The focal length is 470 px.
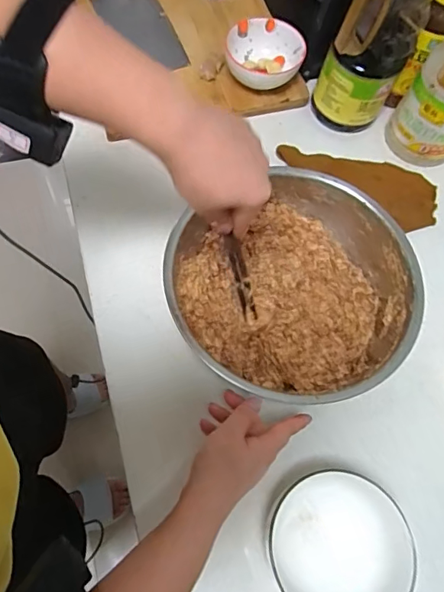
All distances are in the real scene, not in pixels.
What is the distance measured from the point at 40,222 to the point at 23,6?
1489 millimetres

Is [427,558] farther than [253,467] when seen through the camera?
Yes

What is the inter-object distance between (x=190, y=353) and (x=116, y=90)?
0.341m

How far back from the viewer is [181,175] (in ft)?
1.017

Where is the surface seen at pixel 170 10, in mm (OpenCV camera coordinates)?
(-86, -474, 761)

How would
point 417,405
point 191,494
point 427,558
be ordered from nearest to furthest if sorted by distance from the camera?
1. point 191,494
2. point 427,558
3. point 417,405

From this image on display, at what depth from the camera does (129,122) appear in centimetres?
28.0

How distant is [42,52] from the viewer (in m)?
0.242

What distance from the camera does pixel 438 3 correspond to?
578 mm

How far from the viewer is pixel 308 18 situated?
2.662ft

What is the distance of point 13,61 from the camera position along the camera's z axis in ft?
0.803

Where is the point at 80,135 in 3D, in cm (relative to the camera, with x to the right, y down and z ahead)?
(-19.7, -22.5, 63.1)

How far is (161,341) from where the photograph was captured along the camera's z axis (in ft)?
1.830

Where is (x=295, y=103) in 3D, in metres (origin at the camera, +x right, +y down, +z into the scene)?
(0.109, -0.291, 0.708)

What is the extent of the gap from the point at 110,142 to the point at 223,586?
55.6 cm

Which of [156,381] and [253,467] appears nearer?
[253,467]

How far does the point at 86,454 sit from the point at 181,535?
912 millimetres

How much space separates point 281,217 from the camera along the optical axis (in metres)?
0.586

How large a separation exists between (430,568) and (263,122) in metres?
0.603

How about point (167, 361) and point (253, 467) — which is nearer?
point (253, 467)

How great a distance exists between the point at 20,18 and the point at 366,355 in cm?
45.4

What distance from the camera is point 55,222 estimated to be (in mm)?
1627

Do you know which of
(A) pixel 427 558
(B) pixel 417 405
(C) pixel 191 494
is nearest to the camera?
(C) pixel 191 494
